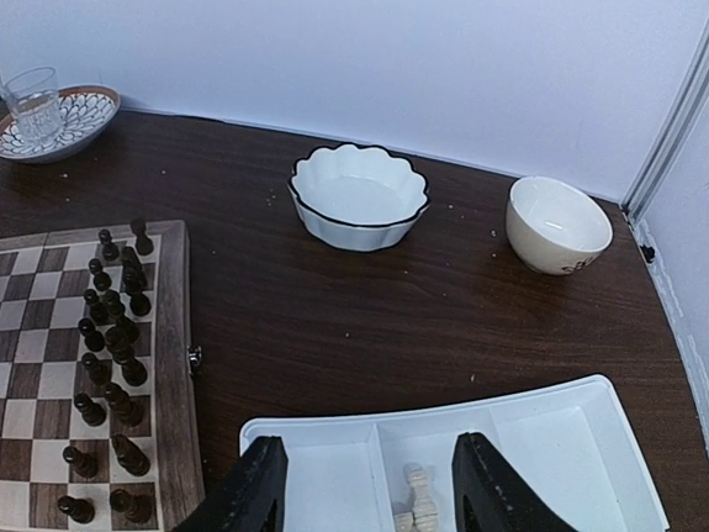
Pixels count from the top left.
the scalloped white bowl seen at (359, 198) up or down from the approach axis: Down.
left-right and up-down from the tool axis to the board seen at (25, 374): Left 24.9 centimetres, down 9.8 centimetres.
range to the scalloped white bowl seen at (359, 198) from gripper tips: 37.0 centimetres.
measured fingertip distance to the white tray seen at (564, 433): 26.1 centimetres.
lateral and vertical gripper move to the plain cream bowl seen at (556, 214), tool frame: Right 21.2 centimetres, down 6.7 centimetres.
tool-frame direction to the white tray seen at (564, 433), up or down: Down.
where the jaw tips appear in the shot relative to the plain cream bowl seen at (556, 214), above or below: Below.
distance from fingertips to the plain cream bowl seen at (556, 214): 40.7 centimetres.
